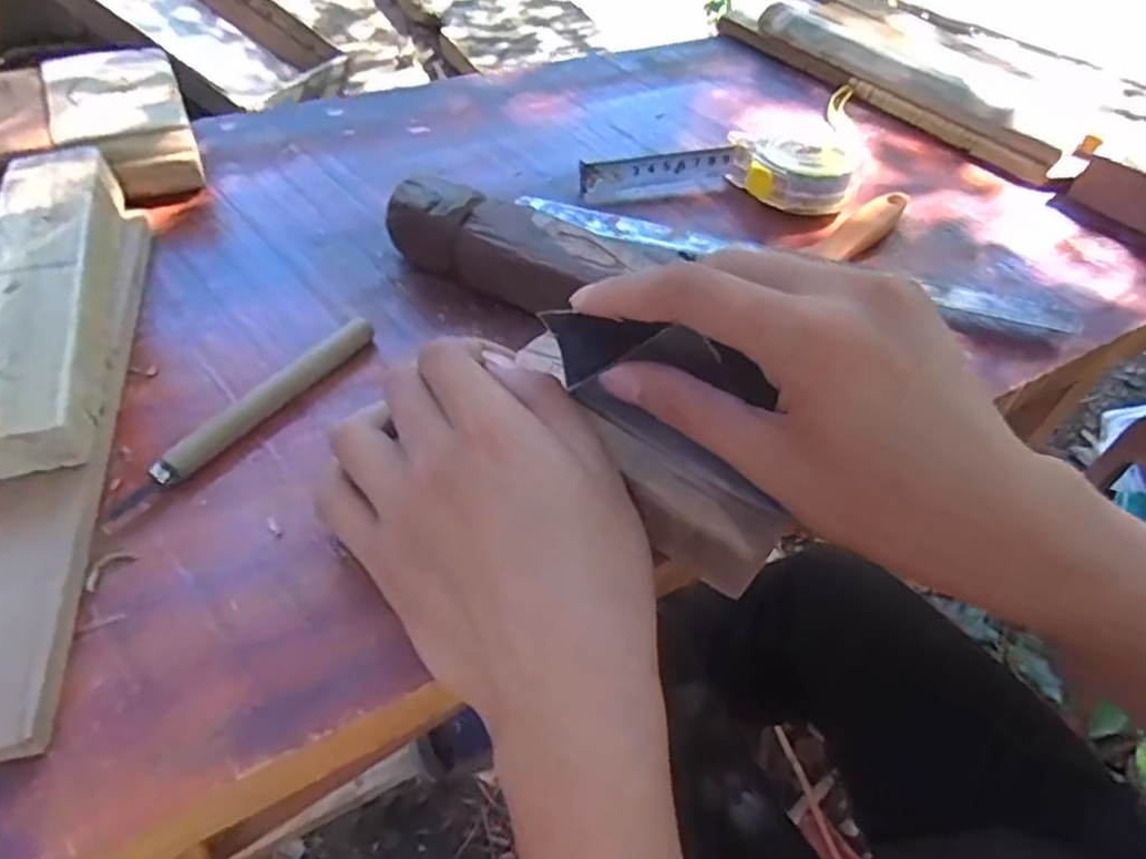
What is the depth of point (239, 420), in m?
0.30
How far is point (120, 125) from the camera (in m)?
0.38
